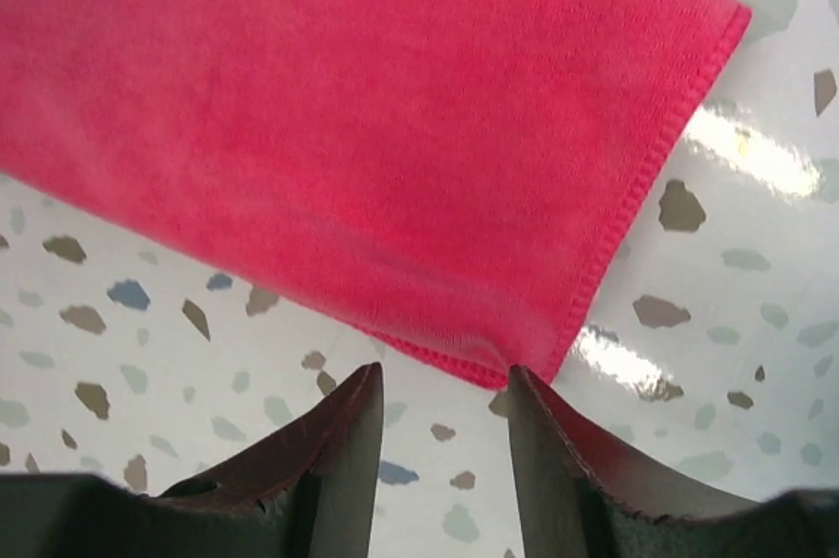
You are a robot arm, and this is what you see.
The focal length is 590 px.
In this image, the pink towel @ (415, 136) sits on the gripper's left.
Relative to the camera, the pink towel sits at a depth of 19.7 cm.
